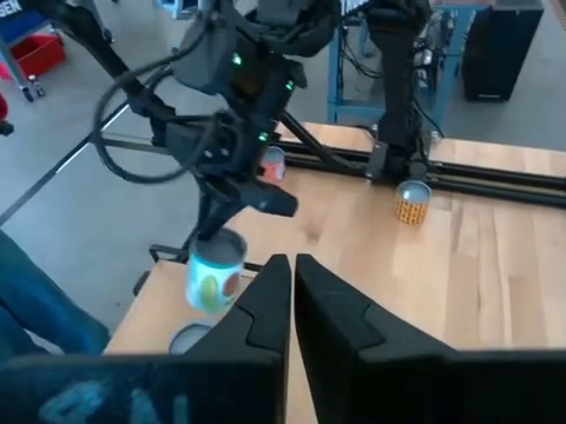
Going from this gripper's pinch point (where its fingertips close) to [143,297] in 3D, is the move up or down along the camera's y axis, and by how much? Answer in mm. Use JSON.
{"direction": "down", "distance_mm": 104}

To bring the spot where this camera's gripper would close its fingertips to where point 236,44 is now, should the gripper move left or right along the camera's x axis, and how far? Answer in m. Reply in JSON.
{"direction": "left", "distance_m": 0.043}

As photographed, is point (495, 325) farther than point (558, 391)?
Yes

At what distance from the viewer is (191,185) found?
6.912 ft

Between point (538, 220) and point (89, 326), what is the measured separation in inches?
52.70

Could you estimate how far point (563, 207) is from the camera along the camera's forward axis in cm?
78.8

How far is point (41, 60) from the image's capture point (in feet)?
11.098

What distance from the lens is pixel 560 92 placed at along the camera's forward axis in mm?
2632

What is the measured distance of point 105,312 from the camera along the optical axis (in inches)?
62.18

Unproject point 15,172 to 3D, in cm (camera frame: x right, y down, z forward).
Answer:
(-175.6, -26.0, 235.9)

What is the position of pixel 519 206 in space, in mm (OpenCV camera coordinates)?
(474, -11, 804)

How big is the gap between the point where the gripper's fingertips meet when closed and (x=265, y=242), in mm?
677

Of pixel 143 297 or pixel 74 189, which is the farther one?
pixel 74 189

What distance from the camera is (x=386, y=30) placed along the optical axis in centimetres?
57.9

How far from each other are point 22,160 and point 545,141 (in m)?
3.275

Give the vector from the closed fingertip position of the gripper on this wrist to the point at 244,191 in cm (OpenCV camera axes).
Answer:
(-4.1, -3.9, 26.9)

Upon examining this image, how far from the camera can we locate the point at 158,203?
203.3cm

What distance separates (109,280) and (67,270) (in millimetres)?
242

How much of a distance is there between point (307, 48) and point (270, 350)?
0.358 meters

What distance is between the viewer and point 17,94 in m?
3.175

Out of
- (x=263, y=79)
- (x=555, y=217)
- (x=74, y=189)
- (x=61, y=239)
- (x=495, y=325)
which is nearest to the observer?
(x=263, y=79)

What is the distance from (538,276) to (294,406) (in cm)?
47.4

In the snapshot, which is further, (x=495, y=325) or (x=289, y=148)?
(x=289, y=148)

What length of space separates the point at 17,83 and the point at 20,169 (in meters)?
1.209

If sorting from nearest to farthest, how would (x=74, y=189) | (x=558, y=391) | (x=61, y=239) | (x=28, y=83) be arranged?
(x=558, y=391), (x=61, y=239), (x=74, y=189), (x=28, y=83)

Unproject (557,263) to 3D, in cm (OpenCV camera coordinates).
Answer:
(47.8, 9.0, 70.3)

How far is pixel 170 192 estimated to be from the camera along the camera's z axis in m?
2.087
